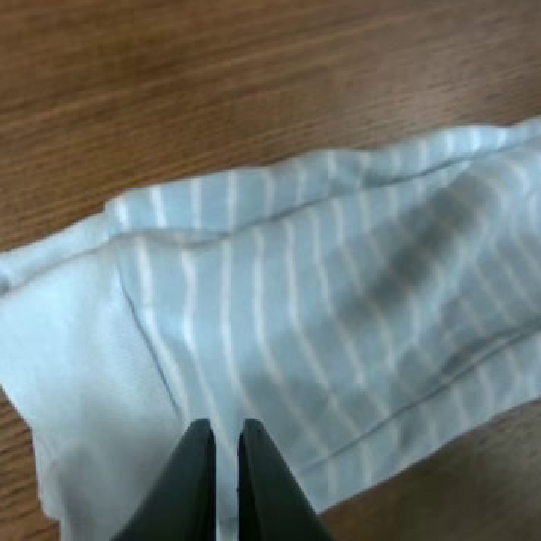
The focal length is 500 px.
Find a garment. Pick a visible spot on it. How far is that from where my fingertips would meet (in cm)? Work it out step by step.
Where the fingertips would meet: at (226, 443), depth ~ 9.5 cm
Garment: at (350, 295), depth ~ 14.5 cm
Forward = object depth - fingertip depth = 14.5 - 9.5 = 5.0 cm
Right of the fingertips ~ 3.6 cm
Down from the fingertips ~ -2.6 cm
Straight-line distance = sqrt(forward**2 + right**2 + down**2) = sqrt(5.0**2 + 3.6**2 + (-2.6)**2) = 6.7 cm
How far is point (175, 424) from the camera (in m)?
0.128
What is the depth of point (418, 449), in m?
0.149
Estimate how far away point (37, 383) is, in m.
0.119
